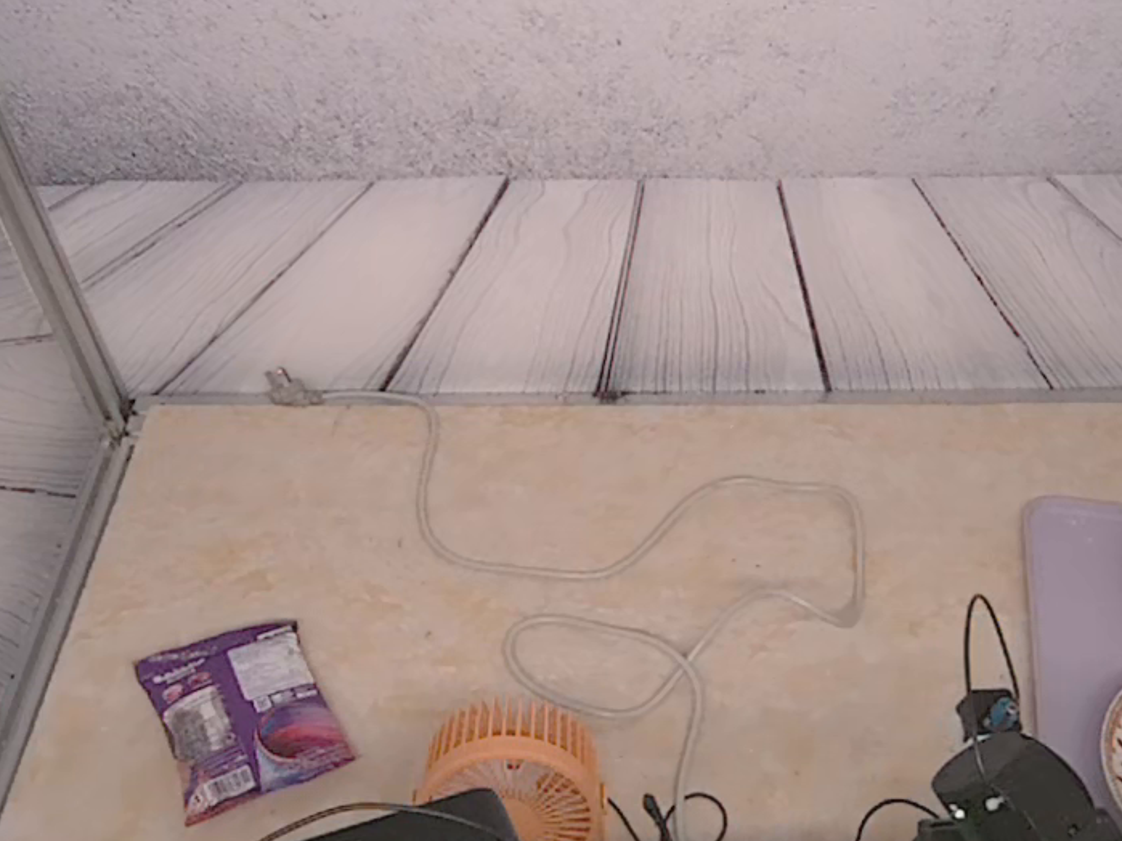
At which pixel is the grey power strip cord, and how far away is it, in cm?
(567, 652), 104.5 cm
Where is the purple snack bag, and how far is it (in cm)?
(247, 713), 97.1 cm
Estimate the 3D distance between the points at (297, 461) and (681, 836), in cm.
54.7
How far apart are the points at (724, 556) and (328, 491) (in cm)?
38.7
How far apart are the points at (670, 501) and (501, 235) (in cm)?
29.4
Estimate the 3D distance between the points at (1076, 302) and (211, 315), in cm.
84.7
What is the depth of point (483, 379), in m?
1.26
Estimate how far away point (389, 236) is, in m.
1.13
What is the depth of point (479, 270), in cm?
115.3
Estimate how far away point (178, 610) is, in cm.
108.2
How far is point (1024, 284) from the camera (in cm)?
116.6
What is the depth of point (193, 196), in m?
1.09
